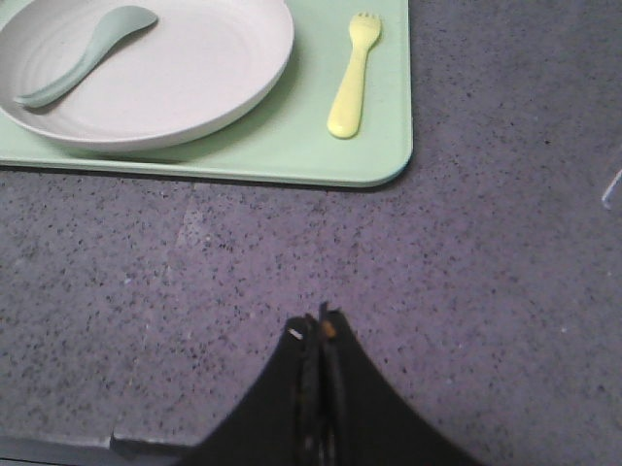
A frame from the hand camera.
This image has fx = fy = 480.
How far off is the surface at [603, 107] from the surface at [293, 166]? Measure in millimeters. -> 230 millimeters
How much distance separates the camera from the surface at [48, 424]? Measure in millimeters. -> 229 millimeters
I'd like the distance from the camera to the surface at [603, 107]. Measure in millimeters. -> 351 millimeters
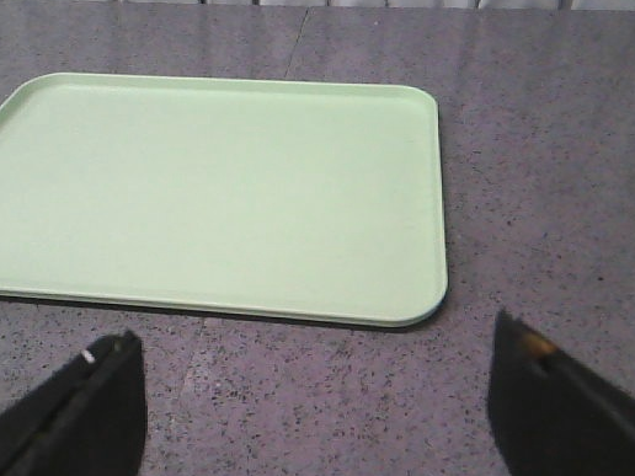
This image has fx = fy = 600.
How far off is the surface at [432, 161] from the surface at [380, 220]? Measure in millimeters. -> 77 millimeters
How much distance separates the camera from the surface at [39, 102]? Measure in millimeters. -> 544 millimeters
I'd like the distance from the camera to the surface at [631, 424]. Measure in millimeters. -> 80 millimeters
